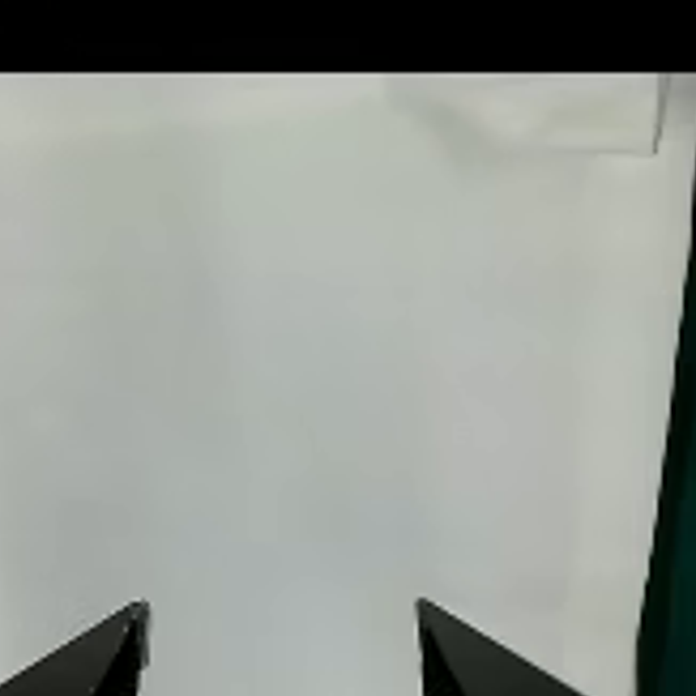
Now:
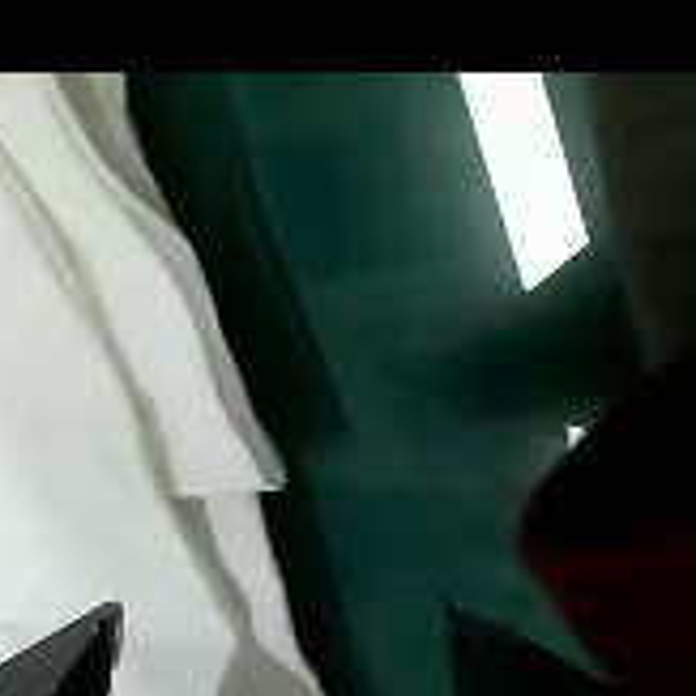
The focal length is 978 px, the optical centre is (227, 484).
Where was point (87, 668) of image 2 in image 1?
on the gripper
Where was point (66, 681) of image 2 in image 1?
on the gripper
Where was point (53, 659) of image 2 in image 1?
on the gripper
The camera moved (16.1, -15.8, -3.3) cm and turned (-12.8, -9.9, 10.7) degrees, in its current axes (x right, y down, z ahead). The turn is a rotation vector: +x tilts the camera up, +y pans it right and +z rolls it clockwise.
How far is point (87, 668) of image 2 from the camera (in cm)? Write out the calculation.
In image 1: it moves with the camera, so can't triangulate
Depth by eye: about 14.4 cm
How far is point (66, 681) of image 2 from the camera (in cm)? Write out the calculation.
In image 1: it moves with the camera, so can't triangulate
Depth by eye: about 13.4 cm
